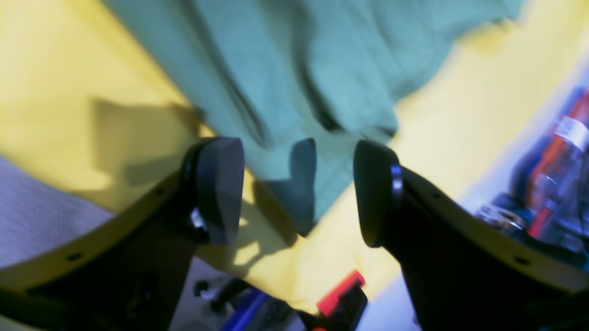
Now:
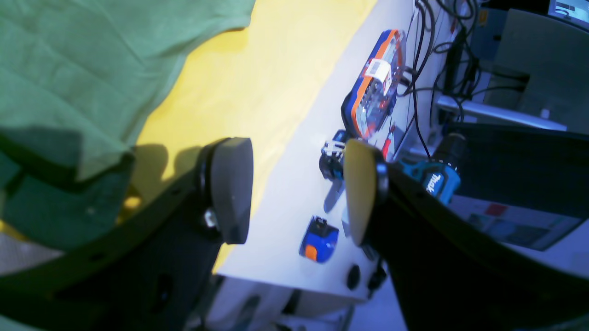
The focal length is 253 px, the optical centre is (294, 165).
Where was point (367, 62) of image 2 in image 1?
[557, 118]
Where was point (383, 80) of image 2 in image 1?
[576, 143]
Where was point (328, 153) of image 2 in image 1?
[486, 220]
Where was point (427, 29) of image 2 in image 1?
out of view
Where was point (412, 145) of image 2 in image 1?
[568, 218]
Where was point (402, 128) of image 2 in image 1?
[563, 197]
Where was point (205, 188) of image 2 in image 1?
on the gripper
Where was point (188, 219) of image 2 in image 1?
on the gripper
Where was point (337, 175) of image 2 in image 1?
hidden
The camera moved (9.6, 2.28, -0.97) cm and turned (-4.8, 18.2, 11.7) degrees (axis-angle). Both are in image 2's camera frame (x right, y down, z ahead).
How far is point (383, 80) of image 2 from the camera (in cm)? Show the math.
In image 1: (576, 143)
Lens distortion: too large to triangulate
Depth ~ 46.9 cm
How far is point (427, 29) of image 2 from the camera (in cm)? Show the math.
In image 1: out of view, so can't triangulate
Depth ~ 67.0 cm
